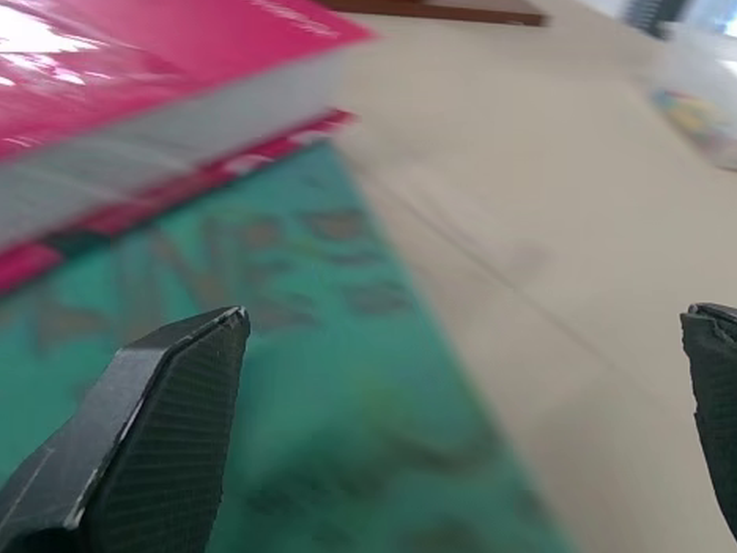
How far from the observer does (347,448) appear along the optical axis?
116 millimetres

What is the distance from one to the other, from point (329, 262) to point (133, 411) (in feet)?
0.292

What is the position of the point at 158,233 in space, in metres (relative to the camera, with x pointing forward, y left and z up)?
(0.149, 0.049, 0.010)

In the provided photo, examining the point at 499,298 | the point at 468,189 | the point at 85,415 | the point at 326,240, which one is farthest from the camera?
the point at 468,189

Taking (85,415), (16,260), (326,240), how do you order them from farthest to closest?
(326,240) > (16,260) > (85,415)

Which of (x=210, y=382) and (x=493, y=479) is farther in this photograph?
(x=493, y=479)

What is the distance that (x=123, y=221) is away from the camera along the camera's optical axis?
0.148 m

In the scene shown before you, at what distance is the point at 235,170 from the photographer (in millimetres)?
170

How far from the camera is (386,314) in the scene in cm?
14.4

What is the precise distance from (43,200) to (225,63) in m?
0.056

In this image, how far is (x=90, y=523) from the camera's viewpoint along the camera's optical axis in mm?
59

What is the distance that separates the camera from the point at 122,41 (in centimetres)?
15.3

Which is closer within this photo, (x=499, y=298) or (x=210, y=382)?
(x=210, y=382)

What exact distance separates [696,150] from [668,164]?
39mm

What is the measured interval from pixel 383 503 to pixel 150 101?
97 mm

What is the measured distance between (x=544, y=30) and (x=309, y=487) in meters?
0.422

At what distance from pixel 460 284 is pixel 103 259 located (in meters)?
0.109

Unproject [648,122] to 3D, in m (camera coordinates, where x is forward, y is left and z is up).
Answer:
(0.355, -0.165, 0.091)

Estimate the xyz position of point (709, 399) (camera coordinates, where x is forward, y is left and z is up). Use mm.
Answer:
(87, -50, -18)

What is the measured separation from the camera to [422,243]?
0.708 ft

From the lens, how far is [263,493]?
0.106 meters

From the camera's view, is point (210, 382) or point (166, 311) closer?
point (210, 382)

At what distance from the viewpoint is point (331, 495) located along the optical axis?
0.355 ft
